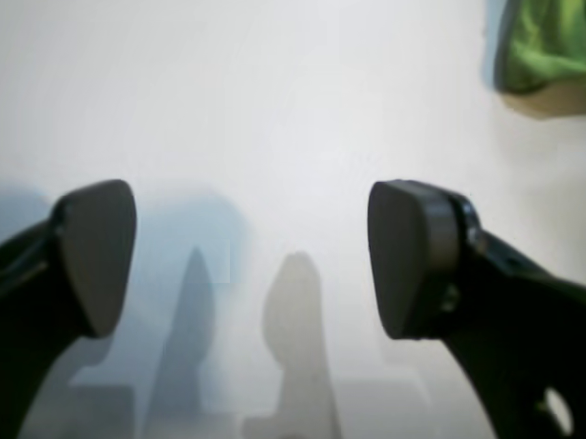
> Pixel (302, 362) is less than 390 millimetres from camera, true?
yes
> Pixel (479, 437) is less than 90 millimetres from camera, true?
no
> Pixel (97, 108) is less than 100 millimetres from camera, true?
no
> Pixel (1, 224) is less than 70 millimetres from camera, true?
no
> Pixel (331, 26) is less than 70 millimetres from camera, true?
no
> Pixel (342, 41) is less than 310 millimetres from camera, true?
yes
